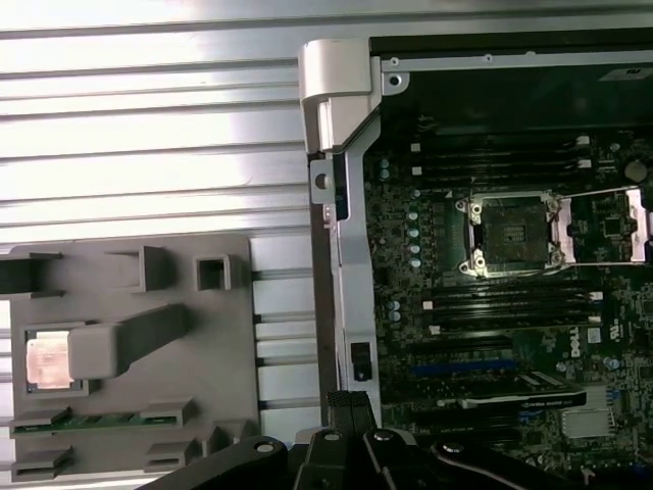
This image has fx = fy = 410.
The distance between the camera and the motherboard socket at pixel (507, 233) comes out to 35.8 centimeters.
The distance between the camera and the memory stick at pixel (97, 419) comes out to 35.1 centimeters.
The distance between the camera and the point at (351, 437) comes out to 11.9 centimeters.
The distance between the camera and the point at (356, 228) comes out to 22.2 centimeters.
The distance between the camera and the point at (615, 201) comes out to 36.3 centimeters.
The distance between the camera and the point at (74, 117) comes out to 37.7 centimeters.
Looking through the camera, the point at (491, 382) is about 31.2 centimeters away.
